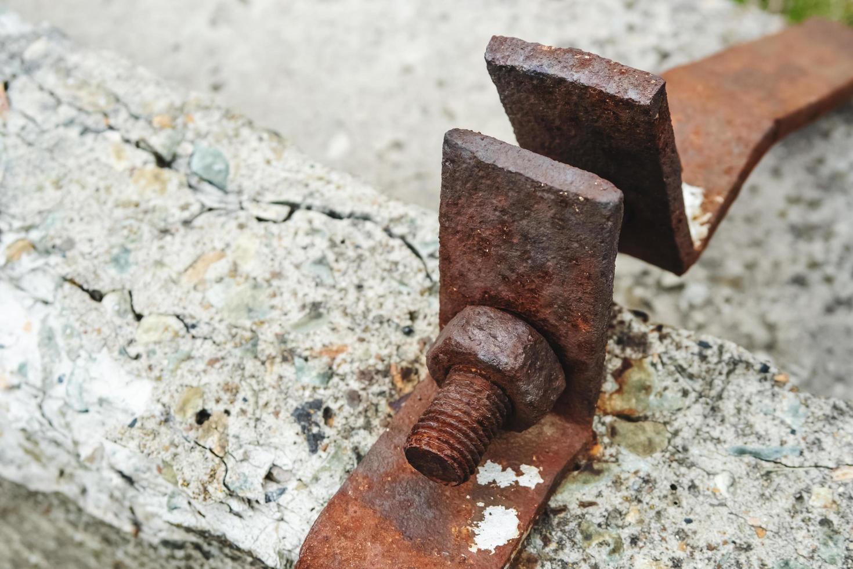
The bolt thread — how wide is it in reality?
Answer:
0.011 m.
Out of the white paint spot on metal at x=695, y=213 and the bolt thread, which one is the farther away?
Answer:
The white paint spot on metal.
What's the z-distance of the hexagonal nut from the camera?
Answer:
0.180 m.
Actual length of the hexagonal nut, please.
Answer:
0.020 m.
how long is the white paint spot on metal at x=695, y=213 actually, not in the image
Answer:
0.012 m.
